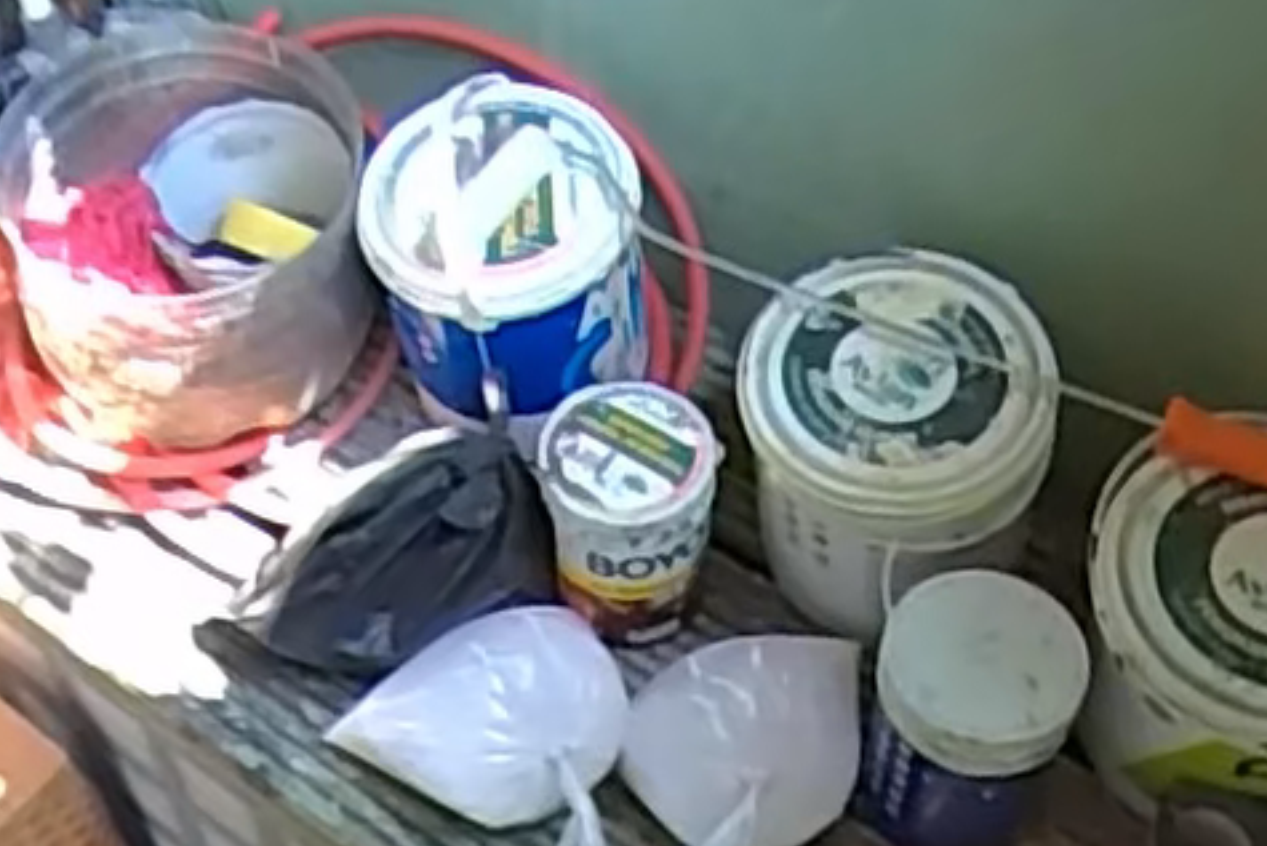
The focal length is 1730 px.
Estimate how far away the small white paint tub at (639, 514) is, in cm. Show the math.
Opposite edges: (628, 382), (628, 644)
Real size ≈ 16.7 cm
Size in the image = 644 - 382 = 262 px
Depth = focal length · real size / size in the image = 1730 · 16.7 / 262 = 110.3 cm
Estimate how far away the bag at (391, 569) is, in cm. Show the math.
Opposite edges: (230, 627), (538, 489)
Real size ≈ 21.3 cm
Size in the image = √((538 - 230)² + (627 - 489)²) = 338 px
Depth = focal length · real size / size in the image = 1730 · 21.3 / 338 = 109.0 cm
